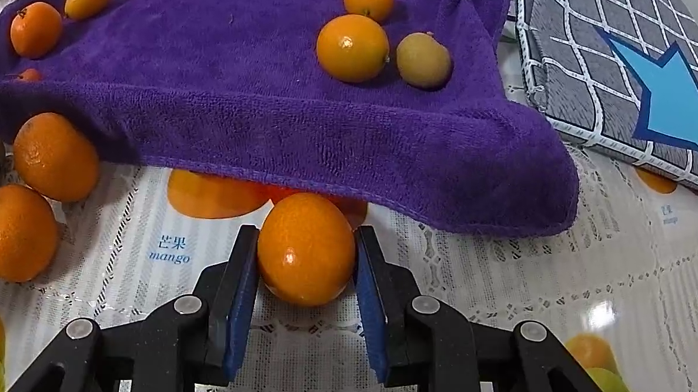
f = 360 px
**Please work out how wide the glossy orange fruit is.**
About 3.0 centimetres across.

